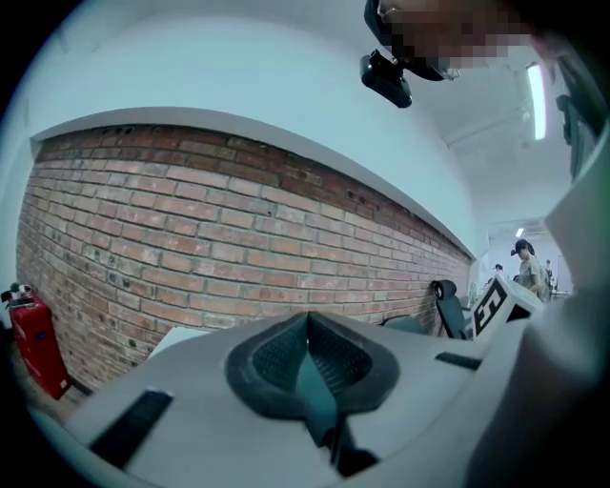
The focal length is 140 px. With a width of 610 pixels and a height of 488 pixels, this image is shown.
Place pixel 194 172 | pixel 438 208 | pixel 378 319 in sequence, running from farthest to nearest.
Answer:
pixel 438 208
pixel 378 319
pixel 194 172

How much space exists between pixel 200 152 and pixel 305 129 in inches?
14.86

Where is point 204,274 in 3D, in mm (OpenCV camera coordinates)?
(-320, 98, 393)

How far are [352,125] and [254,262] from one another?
667 mm

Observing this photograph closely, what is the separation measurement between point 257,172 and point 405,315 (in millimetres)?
1141

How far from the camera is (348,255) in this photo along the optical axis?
1.987ft

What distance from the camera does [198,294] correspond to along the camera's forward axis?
381mm

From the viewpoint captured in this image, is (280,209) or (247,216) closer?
(247,216)

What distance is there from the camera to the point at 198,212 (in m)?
0.40

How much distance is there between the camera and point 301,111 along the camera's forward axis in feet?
1.31

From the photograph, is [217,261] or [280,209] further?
[280,209]

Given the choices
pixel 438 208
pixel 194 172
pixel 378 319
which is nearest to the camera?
pixel 194 172

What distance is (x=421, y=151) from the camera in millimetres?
776

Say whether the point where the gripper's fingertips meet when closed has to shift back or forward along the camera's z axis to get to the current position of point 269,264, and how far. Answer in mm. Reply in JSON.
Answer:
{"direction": "forward", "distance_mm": 366}

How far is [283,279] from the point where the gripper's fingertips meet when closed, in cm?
39.9

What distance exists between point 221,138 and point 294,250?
0.51 meters

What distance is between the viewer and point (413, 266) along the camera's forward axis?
81.9 centimetres

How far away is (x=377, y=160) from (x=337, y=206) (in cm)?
27.0

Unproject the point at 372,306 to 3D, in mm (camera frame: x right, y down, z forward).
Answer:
(331, 319, 652)

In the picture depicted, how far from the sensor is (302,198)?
537 mm

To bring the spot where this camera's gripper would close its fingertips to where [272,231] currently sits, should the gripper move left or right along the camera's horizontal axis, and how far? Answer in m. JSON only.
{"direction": "left", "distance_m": 0.125}

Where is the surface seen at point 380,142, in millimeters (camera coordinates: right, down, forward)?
(354, -479, 557)

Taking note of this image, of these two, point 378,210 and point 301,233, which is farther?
point 378,210

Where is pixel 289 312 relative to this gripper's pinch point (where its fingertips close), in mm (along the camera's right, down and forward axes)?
(-69, 199, 381)

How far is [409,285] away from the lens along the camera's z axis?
795mm

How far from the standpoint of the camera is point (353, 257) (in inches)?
24.25

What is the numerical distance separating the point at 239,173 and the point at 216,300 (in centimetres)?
43.5
